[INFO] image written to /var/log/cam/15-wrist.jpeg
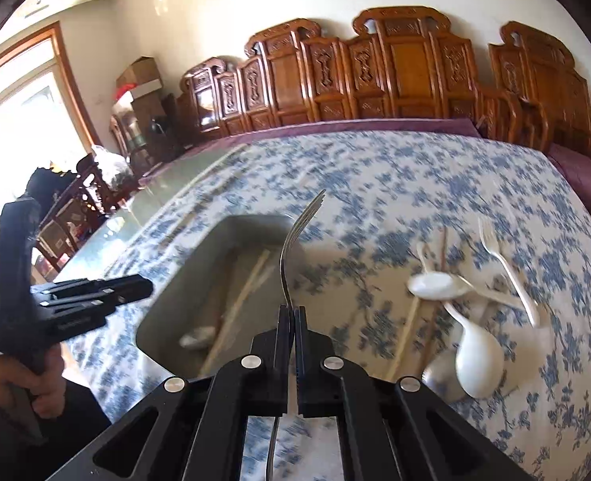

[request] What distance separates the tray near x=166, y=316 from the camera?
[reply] 24.4 cm
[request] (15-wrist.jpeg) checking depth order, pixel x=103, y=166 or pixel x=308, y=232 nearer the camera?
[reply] pixel x=308, y=232
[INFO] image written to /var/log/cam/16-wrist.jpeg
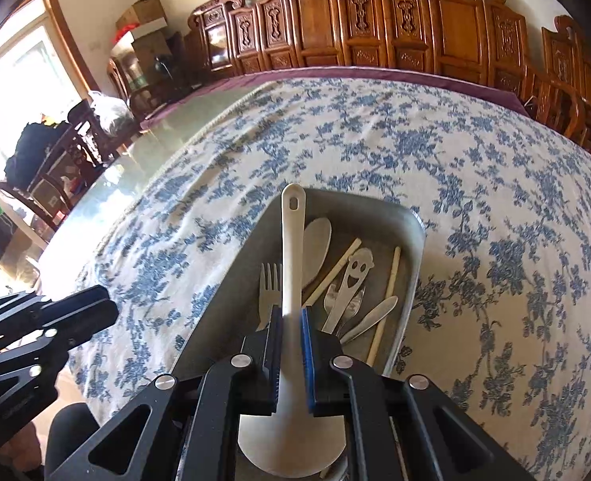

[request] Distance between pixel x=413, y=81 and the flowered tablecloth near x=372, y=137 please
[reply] 72.5 cm
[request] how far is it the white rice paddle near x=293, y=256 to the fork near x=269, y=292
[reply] 6.8 cm
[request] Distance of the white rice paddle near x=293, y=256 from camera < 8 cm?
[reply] nope
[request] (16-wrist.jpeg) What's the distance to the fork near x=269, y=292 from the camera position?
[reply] 20.0 cm
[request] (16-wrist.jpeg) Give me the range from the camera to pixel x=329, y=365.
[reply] 7.8 cm
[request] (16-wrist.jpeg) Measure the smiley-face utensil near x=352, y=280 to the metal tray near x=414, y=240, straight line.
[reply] 5.7 cm
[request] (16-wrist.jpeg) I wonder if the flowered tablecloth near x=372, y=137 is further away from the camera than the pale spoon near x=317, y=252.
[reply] yep
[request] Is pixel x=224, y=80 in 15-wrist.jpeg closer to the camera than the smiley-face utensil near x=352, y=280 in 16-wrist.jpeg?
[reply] nope
